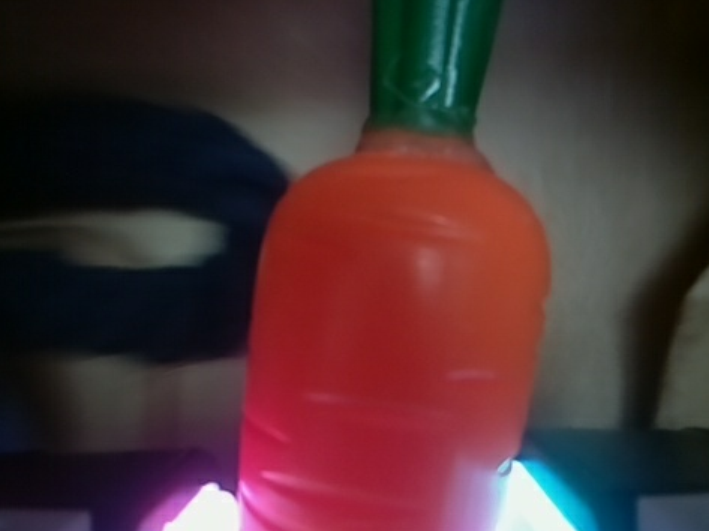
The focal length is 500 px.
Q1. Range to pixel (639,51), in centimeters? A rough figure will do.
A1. 9 centimeters

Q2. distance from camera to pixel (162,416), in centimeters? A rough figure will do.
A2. 9 centimeters

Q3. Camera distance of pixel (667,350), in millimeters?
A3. 100 millimeters

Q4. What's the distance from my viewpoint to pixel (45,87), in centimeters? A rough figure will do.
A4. 9 centimeters

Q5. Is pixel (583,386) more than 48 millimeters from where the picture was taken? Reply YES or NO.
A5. YES

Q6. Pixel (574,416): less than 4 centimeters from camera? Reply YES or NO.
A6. NO

